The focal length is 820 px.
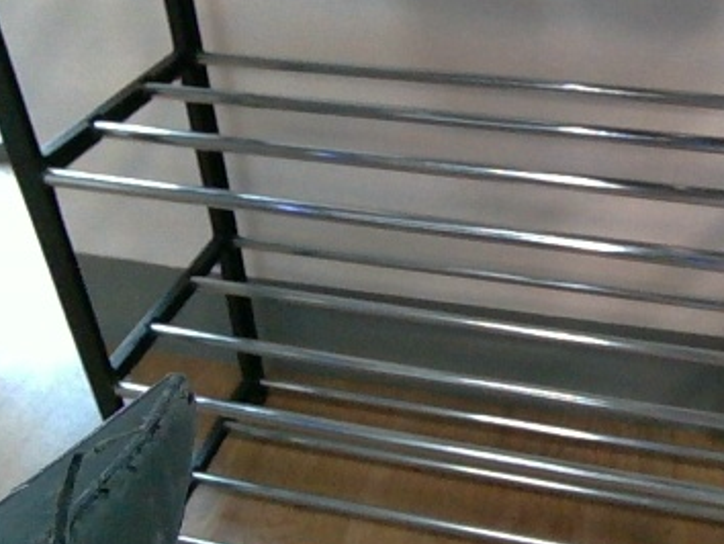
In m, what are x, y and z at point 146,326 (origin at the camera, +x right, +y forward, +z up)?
(-0.166, 0.665, -0.041)

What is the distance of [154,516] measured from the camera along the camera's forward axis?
0.09 meters

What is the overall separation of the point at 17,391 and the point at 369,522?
1.434ft

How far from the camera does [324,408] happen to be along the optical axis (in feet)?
2.68

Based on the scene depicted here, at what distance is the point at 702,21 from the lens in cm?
49.9

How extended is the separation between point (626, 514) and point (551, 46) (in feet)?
1.29

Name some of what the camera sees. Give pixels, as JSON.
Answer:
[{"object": "shoe rack", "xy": [508, 234]}]

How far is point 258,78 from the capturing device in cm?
63.6

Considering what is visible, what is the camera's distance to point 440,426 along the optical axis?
78.4cm

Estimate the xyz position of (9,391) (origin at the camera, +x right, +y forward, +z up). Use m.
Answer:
(-0.369, 0.921, -0.125)

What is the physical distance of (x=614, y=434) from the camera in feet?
2.44

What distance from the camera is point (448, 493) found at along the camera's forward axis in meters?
0.71

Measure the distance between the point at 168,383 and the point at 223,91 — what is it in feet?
1.79

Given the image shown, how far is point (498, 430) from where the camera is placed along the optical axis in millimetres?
771

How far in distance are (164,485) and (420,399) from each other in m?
0.72
